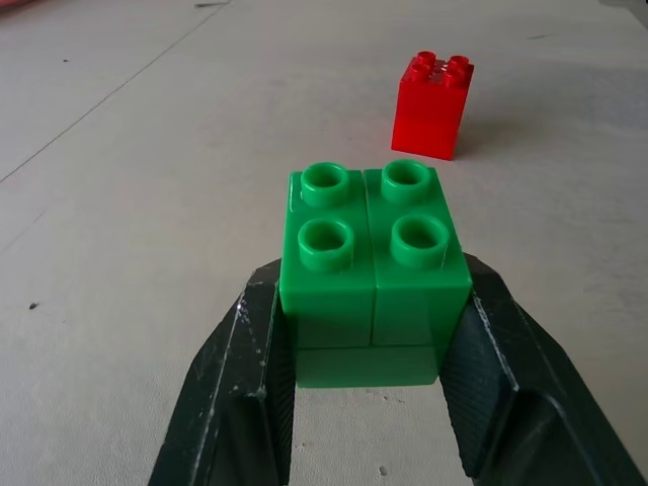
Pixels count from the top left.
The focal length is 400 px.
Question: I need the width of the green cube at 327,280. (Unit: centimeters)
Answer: Around 1.6 centimeters.

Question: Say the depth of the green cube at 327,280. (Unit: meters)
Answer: Around 0.069 meters.

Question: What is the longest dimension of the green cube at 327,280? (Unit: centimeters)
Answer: Around 3.7 centimeters.

